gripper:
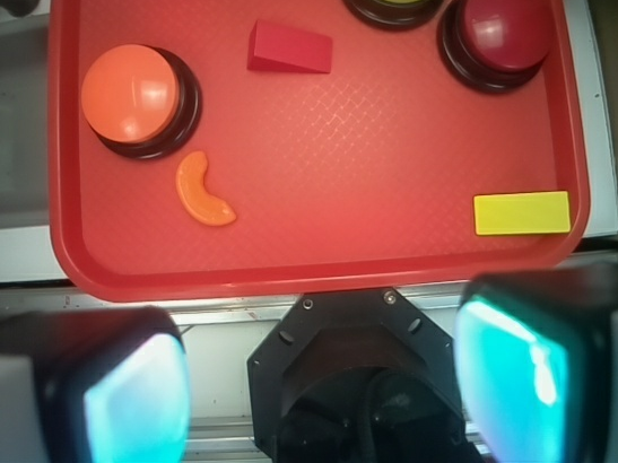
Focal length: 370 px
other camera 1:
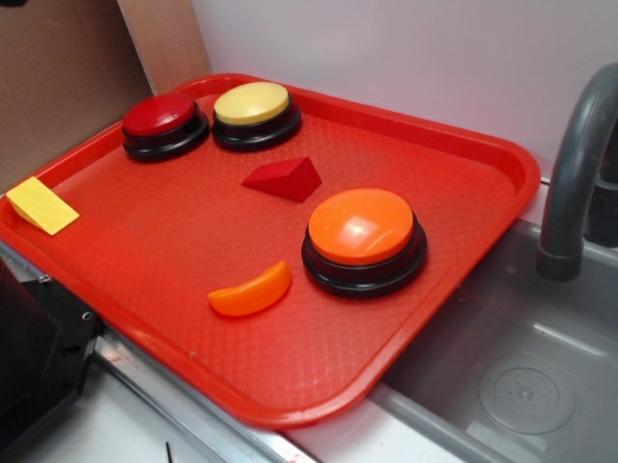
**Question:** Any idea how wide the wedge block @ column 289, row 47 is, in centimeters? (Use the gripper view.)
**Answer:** 3.4

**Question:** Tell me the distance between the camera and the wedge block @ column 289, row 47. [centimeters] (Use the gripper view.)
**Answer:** 27.2

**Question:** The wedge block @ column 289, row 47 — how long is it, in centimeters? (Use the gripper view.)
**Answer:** 6.3

